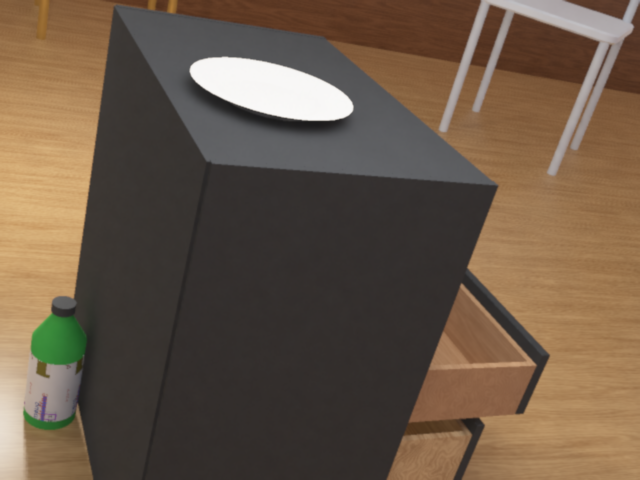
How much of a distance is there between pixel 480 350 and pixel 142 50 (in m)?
0.561

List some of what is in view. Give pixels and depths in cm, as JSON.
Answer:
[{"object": "bottle", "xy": [55, 368], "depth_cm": 106.4}]

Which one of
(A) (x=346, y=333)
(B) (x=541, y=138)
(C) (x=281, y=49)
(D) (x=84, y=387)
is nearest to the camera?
(A) (x=346, y=333)

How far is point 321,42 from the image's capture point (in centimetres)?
113.6

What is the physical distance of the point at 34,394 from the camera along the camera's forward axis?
108.7 centimetres

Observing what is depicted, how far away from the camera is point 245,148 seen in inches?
28.53

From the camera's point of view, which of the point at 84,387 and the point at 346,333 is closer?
the point at 346,333

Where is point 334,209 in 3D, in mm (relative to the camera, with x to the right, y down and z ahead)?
(13, -27, 745)

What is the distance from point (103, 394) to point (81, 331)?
0.109m

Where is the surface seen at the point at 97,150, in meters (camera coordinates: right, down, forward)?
(-0.295, -0.119, 1.100)

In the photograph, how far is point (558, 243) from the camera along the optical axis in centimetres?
213.6

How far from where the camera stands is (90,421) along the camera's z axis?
3.551ft

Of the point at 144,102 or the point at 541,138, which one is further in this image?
the point at 541,138

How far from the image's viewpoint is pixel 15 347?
124.2cm

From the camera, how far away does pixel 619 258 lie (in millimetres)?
2150

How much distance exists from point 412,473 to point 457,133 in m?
1.896

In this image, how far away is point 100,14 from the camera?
295.1 centimetres

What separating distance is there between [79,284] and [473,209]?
2.071 ft
